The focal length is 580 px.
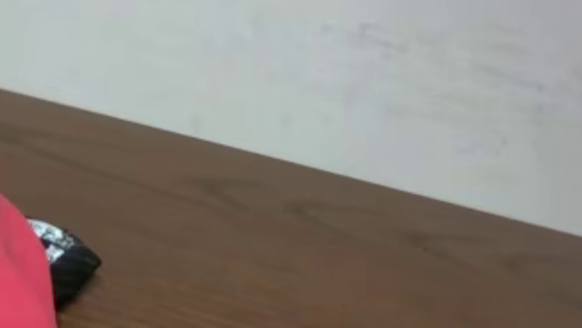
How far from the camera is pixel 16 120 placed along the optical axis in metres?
0.538

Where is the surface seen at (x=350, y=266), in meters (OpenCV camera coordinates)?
(0.047, 0.084, 0.481)

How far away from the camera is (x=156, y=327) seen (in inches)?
13.54

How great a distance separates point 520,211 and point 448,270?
0.577ft

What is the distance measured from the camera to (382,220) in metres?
0.574

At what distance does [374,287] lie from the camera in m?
0.461

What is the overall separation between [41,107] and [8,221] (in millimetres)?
298

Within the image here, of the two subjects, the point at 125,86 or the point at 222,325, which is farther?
the point at 125,86

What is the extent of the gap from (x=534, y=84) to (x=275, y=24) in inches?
10.03

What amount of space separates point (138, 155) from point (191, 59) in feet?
0.376

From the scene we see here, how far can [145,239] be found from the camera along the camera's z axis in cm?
42.7

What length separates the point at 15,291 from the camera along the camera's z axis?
0.830 ft

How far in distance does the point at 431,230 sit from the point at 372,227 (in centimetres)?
6.6

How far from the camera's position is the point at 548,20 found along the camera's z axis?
58.5 centimetres

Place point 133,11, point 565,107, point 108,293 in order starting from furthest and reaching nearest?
1. point 565,107
2. point 133,11
3. point 108,293

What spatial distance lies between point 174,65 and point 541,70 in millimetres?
353

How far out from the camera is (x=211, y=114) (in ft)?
2.003

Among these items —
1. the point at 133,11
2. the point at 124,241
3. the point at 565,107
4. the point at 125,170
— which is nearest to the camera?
the point at 124,241

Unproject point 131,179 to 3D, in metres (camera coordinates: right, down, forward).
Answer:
(-0.142, 0.013, 0.503)

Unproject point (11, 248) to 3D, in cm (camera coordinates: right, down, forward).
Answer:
(-15.1, 4.5, 29.2)

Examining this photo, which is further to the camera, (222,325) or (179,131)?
(179,131)

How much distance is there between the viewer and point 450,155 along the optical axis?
0.634 meters
